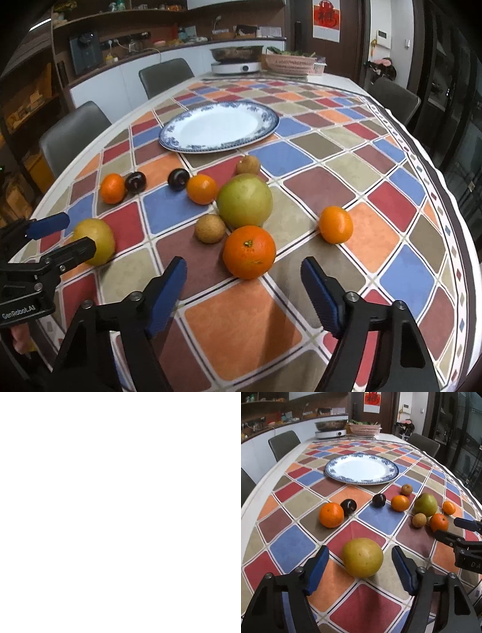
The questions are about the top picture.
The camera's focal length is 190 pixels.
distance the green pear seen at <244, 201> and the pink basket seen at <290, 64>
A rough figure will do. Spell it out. Seventy-four centimetres.
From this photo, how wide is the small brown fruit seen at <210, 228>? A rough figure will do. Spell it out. Three centimetres.
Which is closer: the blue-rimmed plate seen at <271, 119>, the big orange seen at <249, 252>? The big orange.
